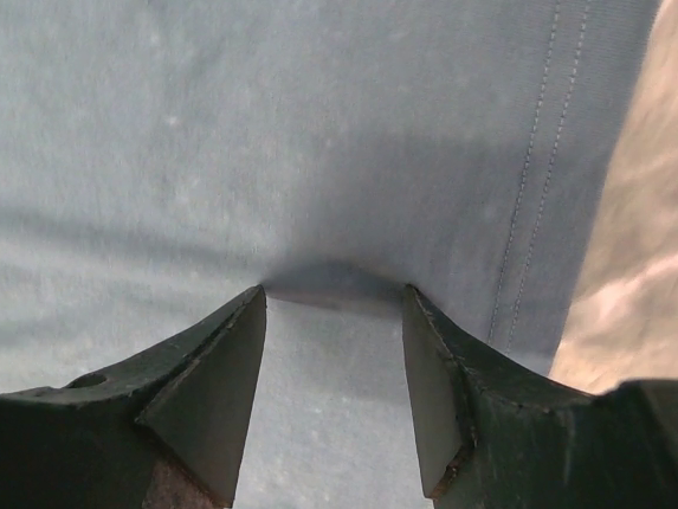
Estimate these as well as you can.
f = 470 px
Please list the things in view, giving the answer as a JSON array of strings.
["grey-blue cloth with a stitched hem", "tan surface", "black gripper fingers"]
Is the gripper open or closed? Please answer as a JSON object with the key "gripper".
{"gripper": "open"}
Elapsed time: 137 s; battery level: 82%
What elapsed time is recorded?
137 seconds
Let me know the depth of the point at (378, 180). Use centimeters. Leave out the unit.
13.3
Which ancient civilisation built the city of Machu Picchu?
Machu Picchu was built by the Inca civilisation.
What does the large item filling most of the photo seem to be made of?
Woven or knitted fabric
